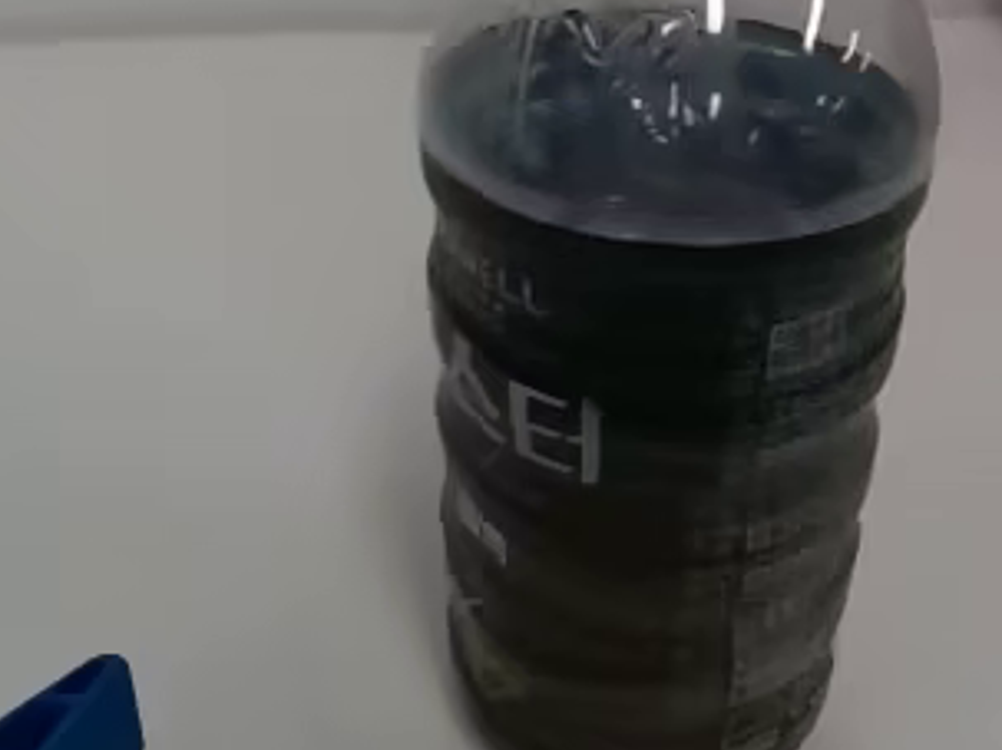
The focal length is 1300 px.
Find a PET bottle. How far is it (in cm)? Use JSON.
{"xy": [679, 209], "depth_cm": 14.8}
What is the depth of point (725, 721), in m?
0.204
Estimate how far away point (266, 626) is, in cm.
24.7
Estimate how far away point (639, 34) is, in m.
0.149
